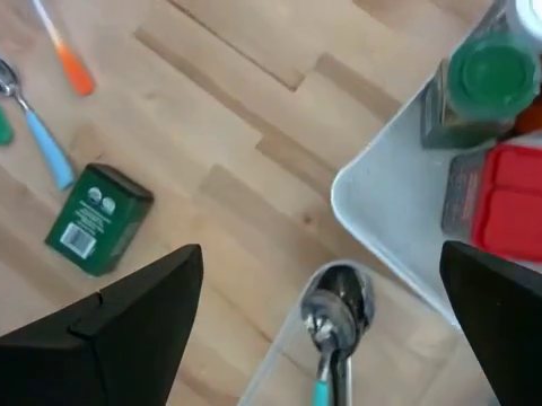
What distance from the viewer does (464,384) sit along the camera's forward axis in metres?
0.283

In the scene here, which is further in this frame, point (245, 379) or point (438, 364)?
point (245, 379)

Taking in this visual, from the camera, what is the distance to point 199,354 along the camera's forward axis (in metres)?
0.333

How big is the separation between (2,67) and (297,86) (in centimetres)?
28.0

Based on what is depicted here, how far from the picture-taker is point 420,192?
28.5 centimetres

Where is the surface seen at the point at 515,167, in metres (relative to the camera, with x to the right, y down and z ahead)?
(0.137, -0.020, 0.195)

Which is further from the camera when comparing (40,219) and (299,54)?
(40,219)

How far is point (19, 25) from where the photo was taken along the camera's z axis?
0.367 meters

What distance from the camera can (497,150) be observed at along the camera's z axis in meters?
0.199

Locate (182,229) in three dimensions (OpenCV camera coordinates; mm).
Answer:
(-78, 24, 334)

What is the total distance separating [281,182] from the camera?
1.029 ft

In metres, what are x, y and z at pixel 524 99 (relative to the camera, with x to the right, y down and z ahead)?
(0.125, -0.051, 0.171)

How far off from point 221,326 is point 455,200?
0.723 feet

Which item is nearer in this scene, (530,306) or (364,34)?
(530,306)

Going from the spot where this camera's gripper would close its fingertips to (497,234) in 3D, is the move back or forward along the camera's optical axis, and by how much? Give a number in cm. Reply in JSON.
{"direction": "forward", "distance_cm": 9.0}

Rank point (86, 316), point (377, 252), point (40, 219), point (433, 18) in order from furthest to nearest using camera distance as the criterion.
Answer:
point (40, 219)
point (433, 18)
point (377, 252)
point (86, 316)

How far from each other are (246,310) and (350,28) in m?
0.255

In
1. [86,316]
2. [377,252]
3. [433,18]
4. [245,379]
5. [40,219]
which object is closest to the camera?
[86,316]

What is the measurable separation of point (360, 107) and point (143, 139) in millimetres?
194

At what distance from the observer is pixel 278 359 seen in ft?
1.040

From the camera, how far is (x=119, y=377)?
0.067m

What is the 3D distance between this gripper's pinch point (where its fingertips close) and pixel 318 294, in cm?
12.7

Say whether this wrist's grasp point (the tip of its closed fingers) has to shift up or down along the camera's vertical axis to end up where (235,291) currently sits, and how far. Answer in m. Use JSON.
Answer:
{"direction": "down", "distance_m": 0.059}

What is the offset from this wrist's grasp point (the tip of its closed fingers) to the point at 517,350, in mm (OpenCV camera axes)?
(37, 15, -30)

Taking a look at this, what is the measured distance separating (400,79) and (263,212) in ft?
0.517

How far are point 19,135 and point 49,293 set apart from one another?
155mm

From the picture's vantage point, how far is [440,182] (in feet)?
0.922
